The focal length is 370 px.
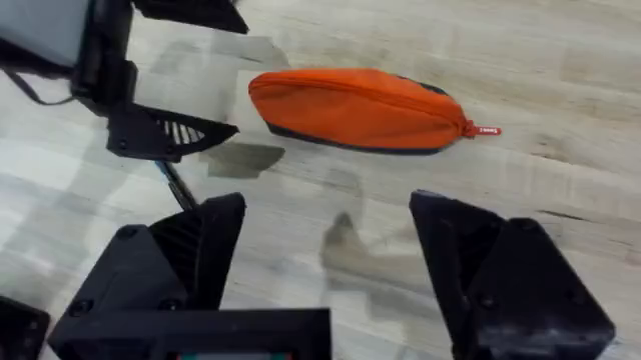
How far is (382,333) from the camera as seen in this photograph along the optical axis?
1.322ft

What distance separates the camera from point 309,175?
1.443 feet

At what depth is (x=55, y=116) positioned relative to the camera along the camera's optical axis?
1.648 feet

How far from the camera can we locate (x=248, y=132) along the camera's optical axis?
1.505 ft

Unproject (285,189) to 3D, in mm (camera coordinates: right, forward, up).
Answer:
(-47, 442, -18)

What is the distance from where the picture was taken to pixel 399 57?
0.444m

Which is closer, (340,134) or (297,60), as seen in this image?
(340,134)

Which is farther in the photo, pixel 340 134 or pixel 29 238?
pixel 29 238

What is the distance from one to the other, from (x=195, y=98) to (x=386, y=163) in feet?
0.849

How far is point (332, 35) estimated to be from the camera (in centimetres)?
46.1

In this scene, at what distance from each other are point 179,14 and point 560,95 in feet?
1.336

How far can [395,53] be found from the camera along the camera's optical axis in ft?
1.462

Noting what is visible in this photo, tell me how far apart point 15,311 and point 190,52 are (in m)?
0.395

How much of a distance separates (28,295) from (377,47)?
544mm

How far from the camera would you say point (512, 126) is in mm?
414

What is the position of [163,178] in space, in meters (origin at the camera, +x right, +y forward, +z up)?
(-0.206, 0.467, -0.005)

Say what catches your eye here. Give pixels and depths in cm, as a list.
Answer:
- bag [357,108]: 36.0 cm

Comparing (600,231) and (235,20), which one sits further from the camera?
(600,231)
